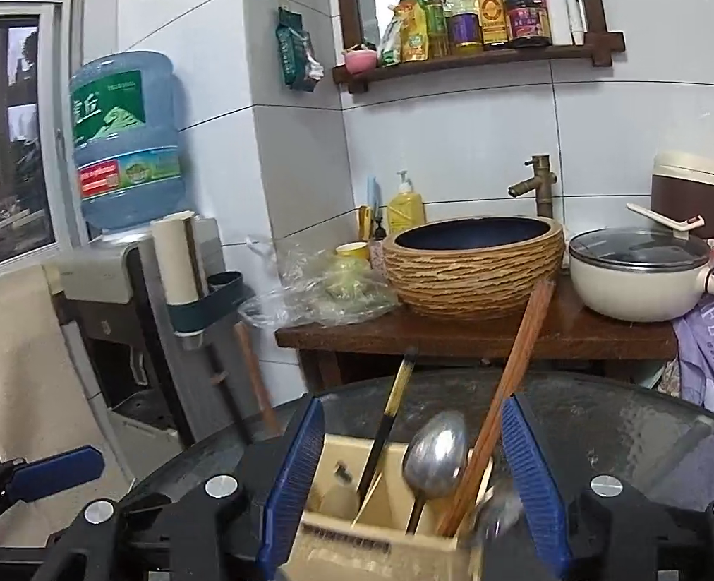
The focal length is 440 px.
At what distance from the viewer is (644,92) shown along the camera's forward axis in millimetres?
823

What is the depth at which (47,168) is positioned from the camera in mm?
883

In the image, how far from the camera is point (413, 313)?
891 millimetres

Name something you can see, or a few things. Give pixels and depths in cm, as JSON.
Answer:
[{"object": "holder", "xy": [391, 576], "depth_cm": 20.2}]

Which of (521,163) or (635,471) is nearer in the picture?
(635,471)

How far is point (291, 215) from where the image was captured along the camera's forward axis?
99.8 cm

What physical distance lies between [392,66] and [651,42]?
68.0 centimetres

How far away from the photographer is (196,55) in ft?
2.861

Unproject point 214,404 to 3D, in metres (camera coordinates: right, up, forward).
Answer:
(-0.346, -0.271, 0.981)

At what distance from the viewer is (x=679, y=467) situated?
0.331m

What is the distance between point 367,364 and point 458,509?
30.39 inches

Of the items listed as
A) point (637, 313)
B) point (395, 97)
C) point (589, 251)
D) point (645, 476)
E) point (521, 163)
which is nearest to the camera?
point (645, 476)

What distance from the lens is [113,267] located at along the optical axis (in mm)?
767

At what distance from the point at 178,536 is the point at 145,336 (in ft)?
2.778

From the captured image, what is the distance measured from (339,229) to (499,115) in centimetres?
52.8

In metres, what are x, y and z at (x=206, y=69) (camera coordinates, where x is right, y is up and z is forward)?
(-0.362, 0.504, 0.872)

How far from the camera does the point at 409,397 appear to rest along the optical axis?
1.956 ft

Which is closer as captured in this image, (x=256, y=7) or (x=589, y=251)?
(x=589, y=251)
